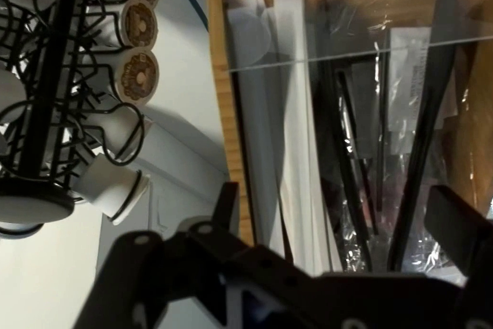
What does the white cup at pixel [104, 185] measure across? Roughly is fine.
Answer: Approx. 5cm.
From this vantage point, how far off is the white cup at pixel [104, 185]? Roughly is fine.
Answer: Approx. 27cm.
